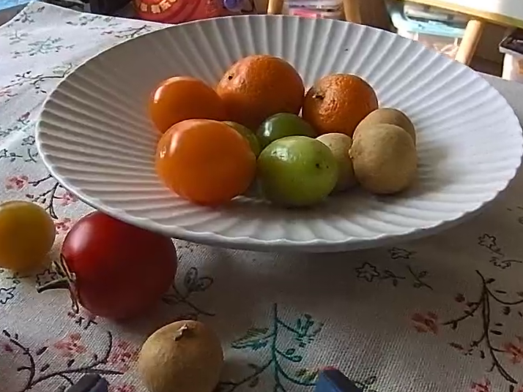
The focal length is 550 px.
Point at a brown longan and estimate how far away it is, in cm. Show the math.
Position in the image: (182, 360)
Endpoints: (140, 352), (222, 370)
Apparent size = sqrt((222 - 140)^2 + (370 - 352)^2) = 84 px
Physical size: about 2.4 cm
Distance from the camera = focal length * physical size / apparent size = 550 * 2.4 / 84 = 15.7 cm
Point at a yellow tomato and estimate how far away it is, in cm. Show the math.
Position in the image: (15, 233)
Endpoints: (16, 200), (16, 276)
Apparent size = 276 - 200 = 76 px
Physical size: about 3.1 cm
Distance from the camera = focal length * physical size / apparent size = 550 * 3.1 / 76 = 22.4 cm
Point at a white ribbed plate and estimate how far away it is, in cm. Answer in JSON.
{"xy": [434, 112], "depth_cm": 24.0}
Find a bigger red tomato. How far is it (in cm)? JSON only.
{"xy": [119, 263], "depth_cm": 17.4}
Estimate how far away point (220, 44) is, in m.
0.294
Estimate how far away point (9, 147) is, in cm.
28.2
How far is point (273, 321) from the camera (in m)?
0.183
